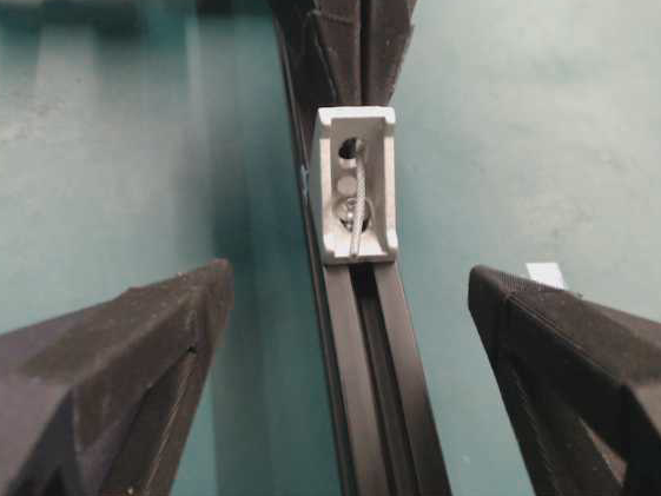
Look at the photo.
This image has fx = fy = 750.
Check the photo: how much farther is pixel 231,85 than pixel 156,458? -> 15.7 centimetres.
What's the range from the camera to the fitting at 377,183? -> 19.0 centimetres.
Which of pixel 32,271 and pixel 418,408 is the camera farther from? -> Pixel 32,271.
i need the depth for pixel 438,390 -> 20.9 centimetres.
Estimate the true distance between the fitting at 377,183 and pixel 32,271. -> 10.4 centimetres.
What's the distance from my viewpoint to pixel 396,197? -> 25.4 centimetres.
From where this photo was taken, how far away is pixel 7,493? -> 7.9 centimetres.
